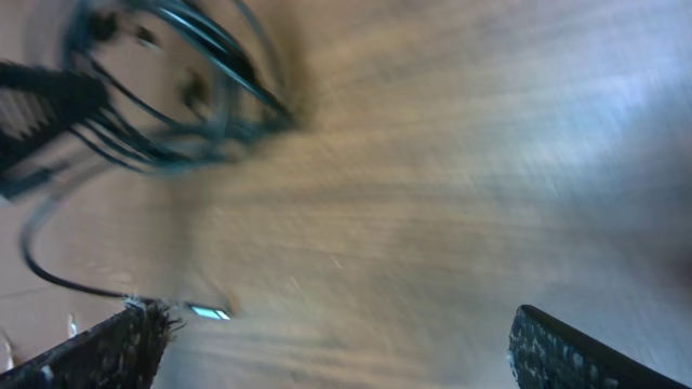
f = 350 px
**Please report how much more distance separates the camera from the point at 213,255 than from the point at 454,262. In cm, please.**
14.6

**Depth reading at the point at 461,113 (cm)?**
14.2

**is the camera less than 20 centimetres away from the point at 158,330
Reply YES or NO.**
YES

**Estimate depth: the point at 83,266. In cm, please.**
64.0

